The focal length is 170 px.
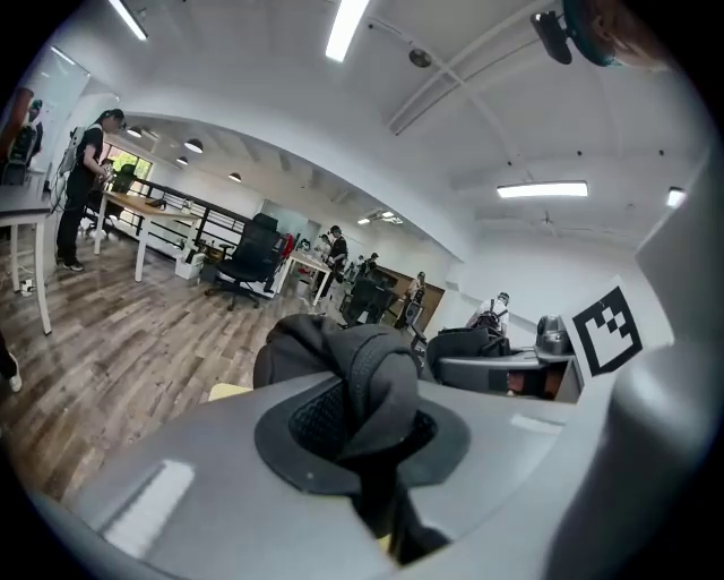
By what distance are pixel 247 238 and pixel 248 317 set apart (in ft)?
3.394

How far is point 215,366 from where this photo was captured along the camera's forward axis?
0.962 metres

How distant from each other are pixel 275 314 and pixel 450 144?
3810 millimetres

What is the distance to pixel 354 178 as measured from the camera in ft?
7.923

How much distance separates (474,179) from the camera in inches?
99.84

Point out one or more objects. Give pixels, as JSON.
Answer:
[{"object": "bunched black shoulder strap", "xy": [368, 380]}]

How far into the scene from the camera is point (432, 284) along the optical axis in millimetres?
4485

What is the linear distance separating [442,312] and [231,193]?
693.8 centimetres

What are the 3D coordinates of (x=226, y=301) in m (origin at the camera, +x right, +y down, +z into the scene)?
(-1.619, 0.180, 1.791)

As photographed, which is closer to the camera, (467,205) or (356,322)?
(356,322)

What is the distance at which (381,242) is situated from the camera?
5591mm

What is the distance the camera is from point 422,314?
4.558 meters

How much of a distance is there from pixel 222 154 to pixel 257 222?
14.752 feet

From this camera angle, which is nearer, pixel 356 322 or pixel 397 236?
pixel 356 322

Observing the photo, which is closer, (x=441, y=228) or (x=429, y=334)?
(x=441, y=228)

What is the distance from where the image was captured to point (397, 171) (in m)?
2.591

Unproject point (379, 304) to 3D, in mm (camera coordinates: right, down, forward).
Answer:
(250, 202, 2016)

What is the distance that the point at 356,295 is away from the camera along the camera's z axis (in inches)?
81.53
